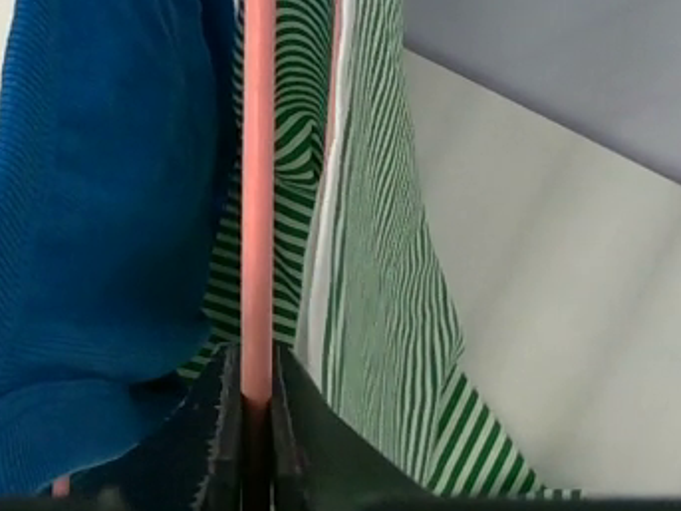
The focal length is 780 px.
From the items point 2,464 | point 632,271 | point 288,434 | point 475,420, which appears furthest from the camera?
point 632,271

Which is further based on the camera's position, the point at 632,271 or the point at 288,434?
the point at 632,271

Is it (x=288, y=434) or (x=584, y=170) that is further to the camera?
(x=584, y=170)

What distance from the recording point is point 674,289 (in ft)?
1.684

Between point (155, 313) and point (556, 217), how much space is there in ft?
1.156

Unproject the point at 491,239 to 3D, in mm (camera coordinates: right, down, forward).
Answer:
(99, -11, 529)

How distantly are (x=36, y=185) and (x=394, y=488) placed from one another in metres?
0.120

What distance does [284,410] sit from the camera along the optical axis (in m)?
0.105

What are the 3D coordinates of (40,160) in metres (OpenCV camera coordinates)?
(-0.067, -0.021, 0.168)

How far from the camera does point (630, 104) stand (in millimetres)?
504

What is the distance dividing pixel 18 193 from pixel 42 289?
0.023m

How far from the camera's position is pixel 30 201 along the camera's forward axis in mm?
164

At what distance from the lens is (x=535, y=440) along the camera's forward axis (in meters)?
0.485

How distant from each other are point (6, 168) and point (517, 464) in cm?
39.2

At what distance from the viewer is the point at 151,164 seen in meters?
0.227

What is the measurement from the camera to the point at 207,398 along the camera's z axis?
0.111 metres

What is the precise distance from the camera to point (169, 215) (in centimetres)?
24.6

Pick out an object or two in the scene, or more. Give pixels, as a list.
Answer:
- pink hanger (257, 72)
